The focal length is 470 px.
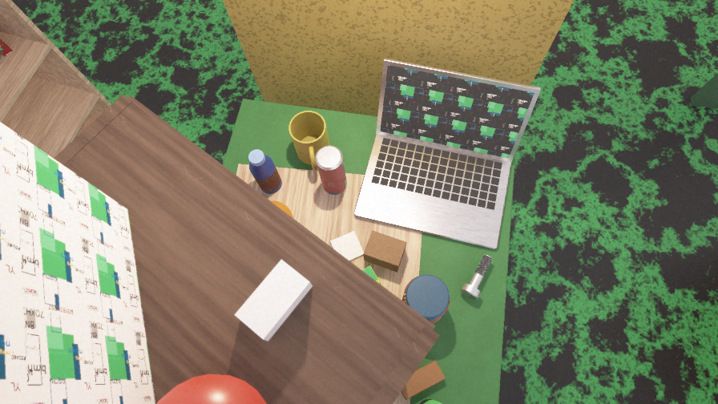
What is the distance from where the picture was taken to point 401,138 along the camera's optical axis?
104.4 centimetres

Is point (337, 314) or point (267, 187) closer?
point (337, 314)

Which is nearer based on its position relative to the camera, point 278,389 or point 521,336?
point 278,389

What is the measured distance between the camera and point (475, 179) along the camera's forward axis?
1004 mm

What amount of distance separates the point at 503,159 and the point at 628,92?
142.8 cm

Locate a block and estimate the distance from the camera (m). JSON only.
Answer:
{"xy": [273, 300], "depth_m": 0.333}

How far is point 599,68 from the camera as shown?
2.126m

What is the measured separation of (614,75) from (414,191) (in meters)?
1.604

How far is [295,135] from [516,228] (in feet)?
3.851

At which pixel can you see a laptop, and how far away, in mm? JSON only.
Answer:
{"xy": [443, 151], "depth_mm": 1030}

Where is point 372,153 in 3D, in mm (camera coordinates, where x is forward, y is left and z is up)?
(1037, -29, 107)

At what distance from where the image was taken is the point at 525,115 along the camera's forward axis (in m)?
0.925

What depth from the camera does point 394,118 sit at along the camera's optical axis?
3.313 feet

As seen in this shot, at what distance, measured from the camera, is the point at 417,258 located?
96.1cm

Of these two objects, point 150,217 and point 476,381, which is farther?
point 476,381

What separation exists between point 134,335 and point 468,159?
820 millimetres

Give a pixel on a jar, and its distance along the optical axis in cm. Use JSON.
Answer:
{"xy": [427, 296], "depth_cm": 83.3}

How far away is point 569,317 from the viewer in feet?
5.722

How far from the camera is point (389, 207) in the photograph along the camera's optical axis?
38.98 inches

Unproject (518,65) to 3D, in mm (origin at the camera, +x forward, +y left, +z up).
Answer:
(982, -333, 285)
